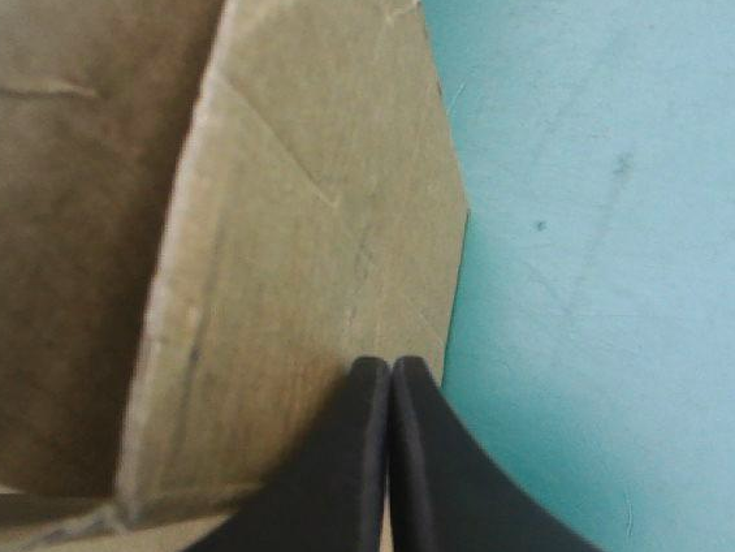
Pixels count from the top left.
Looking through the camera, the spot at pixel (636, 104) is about 24.2 centimeters away.
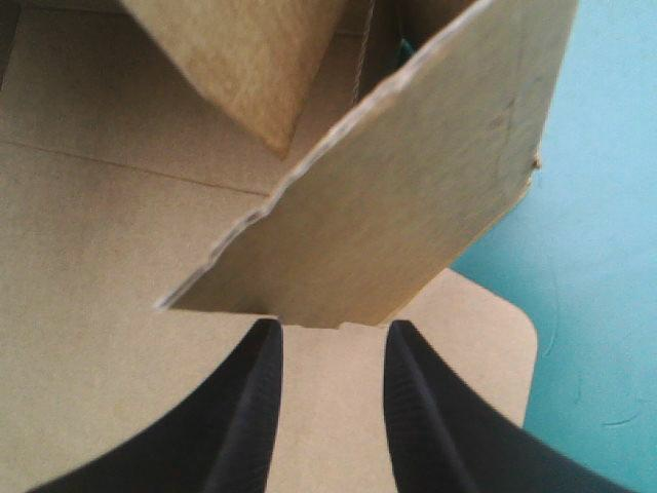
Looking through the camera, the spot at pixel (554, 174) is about 24.5 centimeters away.
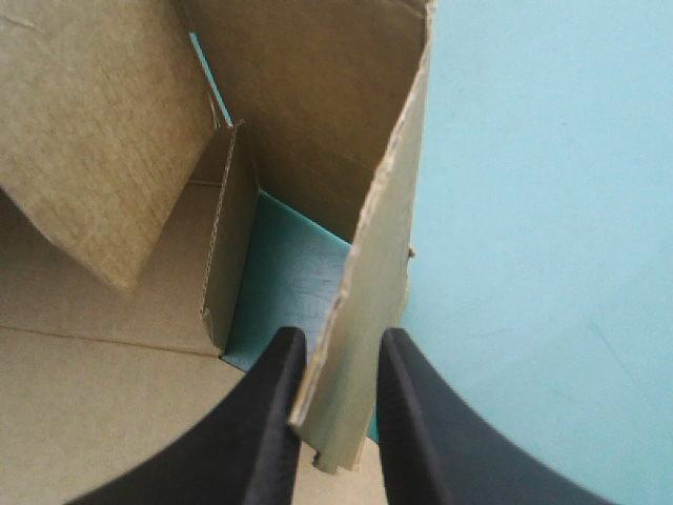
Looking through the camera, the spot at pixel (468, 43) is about 33.4 centimeters away.
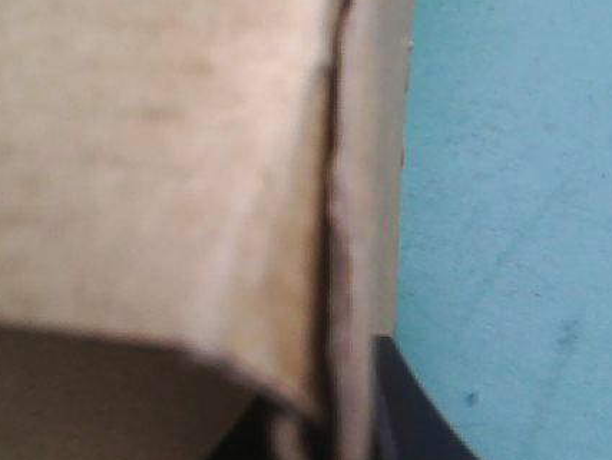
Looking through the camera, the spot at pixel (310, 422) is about 9.3 centimeters away.
